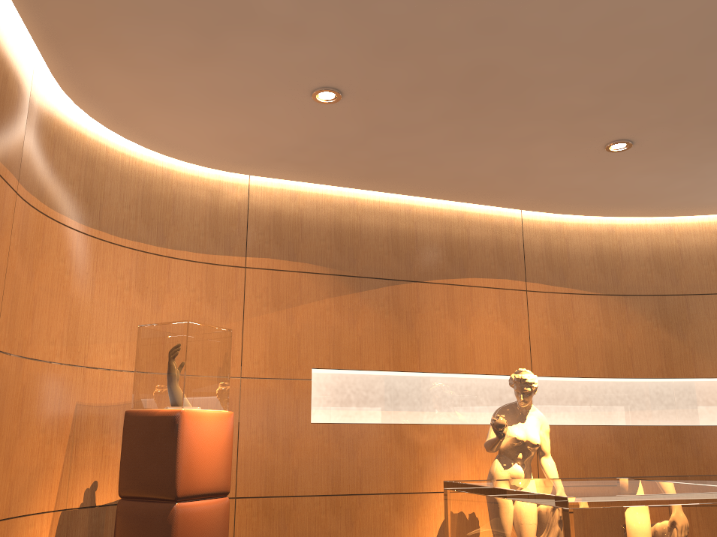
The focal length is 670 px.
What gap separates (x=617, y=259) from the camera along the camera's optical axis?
242 inches

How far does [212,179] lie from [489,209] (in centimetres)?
245

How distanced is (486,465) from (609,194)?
2.45m

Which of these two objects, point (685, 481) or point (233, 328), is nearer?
point (685, 481)

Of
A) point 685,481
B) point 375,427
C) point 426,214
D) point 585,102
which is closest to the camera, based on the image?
point 685,481

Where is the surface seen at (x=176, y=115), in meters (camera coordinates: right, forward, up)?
(-1.15, 4.17, 0.97)

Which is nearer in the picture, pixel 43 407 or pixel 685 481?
pixel 685 481

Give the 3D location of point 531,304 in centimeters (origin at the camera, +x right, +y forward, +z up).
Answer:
(152, 586, -32)

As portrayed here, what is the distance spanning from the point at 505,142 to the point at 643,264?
2.38m

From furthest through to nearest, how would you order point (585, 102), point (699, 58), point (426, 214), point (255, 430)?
point (426, 214)
point (255, 430)
point (585, 102)
point (699, 58)

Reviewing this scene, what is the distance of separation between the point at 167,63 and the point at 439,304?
2.96m

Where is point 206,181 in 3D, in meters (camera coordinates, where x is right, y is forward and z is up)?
(-1.17, 5.08, 0.67)

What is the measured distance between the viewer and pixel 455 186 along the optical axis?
5.38 metres

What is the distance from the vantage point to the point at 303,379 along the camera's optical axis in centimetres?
502

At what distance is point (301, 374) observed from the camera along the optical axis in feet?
16.5

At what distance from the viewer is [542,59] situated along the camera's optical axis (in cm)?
357

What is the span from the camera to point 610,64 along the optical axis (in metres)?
3.61

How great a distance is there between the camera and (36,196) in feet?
12.3

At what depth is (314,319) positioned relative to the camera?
515 cm

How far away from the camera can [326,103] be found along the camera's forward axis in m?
4.00

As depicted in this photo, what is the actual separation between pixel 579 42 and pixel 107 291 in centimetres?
321

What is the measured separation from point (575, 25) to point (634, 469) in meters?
3.99

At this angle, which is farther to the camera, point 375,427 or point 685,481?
point 375,427
